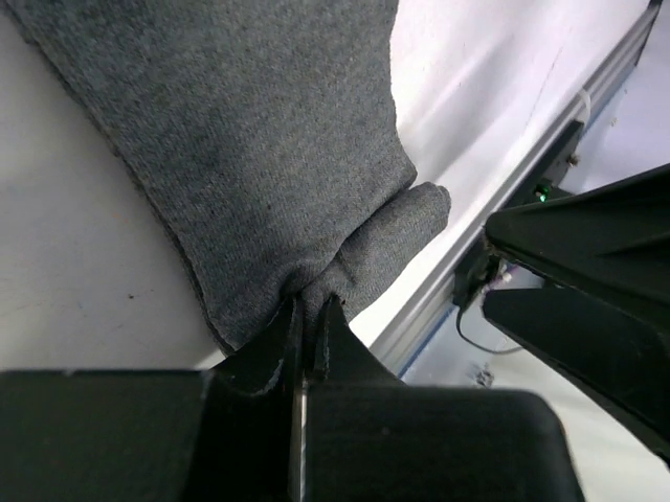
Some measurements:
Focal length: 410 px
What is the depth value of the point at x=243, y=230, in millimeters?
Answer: around 114 millimeters
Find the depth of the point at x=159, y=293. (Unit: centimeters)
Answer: around 10.8 centimeters
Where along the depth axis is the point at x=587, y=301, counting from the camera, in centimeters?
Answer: around 16.5 centimeters
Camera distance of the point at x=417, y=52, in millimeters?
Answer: around 144 millimeters
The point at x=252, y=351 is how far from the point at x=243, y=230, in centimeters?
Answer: around 3.8 centimeters
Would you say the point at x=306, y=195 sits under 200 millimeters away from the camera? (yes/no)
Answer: yes
